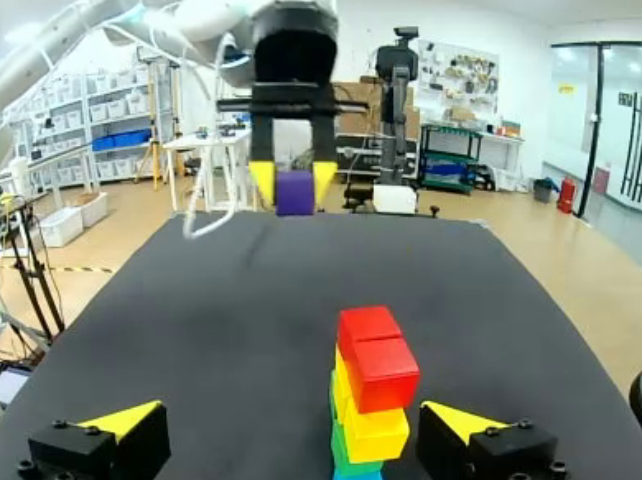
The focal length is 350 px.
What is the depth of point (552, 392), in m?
0.286
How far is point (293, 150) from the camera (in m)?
4.032
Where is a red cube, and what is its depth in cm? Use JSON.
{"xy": [384, 370], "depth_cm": 17.3}
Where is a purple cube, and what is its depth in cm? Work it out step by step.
Pixel: (292, 183)
Edge pixels: (294, 171), (294, 214)
Span in pixels = 214 − 171 = 43 px
True span ≈ 3.3 cm
Distance = focal length × true span ÷ span in pixels = 350 × 3.3 ÷ 43 = 26.9 cm
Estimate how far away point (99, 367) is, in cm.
32.0
